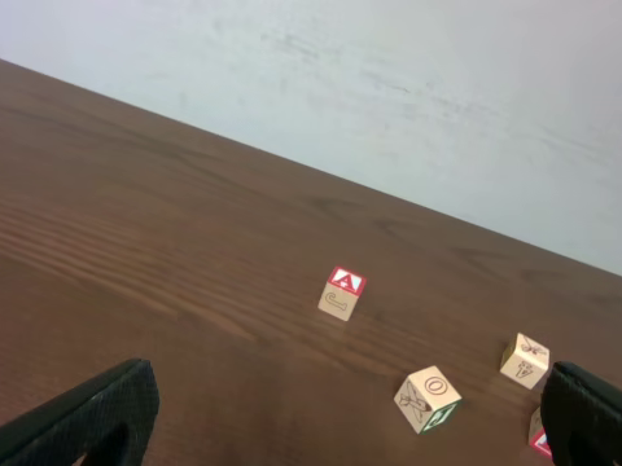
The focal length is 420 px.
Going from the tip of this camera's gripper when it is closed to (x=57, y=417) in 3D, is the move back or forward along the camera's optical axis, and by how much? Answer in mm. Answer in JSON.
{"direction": "back", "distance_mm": 25}

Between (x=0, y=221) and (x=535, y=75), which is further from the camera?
(x=535, y=75)

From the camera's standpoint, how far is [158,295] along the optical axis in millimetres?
336

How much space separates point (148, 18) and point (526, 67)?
0.529 m

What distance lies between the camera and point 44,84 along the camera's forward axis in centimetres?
60.3

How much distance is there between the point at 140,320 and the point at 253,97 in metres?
0.415

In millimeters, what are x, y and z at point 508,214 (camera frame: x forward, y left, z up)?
(631, -308, 29)

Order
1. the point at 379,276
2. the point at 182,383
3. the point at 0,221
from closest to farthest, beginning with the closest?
the point at 182,383, the point at 0,221, the point at 379,276

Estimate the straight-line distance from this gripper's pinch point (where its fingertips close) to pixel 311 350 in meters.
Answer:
0.242

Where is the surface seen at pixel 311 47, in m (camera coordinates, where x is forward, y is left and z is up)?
(0.584, -0.002, 0.258)

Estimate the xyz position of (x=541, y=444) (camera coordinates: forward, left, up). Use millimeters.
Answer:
(303, -174, -161)

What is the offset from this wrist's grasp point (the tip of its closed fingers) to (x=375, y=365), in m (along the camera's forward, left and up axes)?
(0.239, -0.045, -0.073)

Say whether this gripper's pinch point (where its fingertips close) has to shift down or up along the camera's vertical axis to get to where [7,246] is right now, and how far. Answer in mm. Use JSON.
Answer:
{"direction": "up", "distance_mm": 23}

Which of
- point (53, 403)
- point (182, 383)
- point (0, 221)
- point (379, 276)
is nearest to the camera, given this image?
point (53, 403)

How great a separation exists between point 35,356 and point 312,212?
312 millimetres

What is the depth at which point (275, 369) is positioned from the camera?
30.6 cm

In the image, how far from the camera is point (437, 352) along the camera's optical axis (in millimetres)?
364

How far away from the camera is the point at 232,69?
2.029 feet

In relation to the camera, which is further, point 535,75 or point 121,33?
point 121,33

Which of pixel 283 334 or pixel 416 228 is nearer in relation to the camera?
pixel 283 334

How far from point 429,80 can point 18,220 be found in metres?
0.497

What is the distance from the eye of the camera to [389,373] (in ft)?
1.081

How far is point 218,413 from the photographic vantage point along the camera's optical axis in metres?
0.267

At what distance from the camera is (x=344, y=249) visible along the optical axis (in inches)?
18.23

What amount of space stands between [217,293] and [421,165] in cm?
39.5

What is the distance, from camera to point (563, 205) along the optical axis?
609 mm

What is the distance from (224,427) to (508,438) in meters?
0.210
